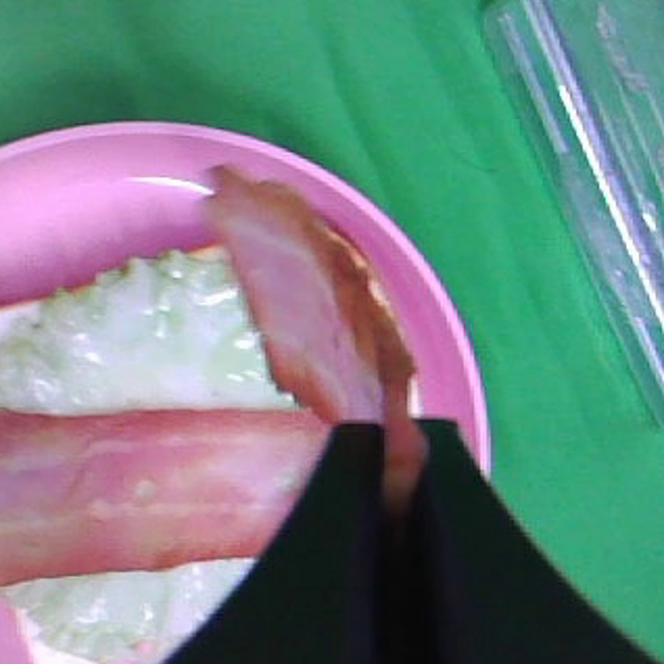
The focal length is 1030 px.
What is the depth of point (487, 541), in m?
0.089
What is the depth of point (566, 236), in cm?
38.1
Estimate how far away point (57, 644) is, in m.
0.281
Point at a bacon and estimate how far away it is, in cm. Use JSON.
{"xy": [21, 493], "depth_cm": 27.7}
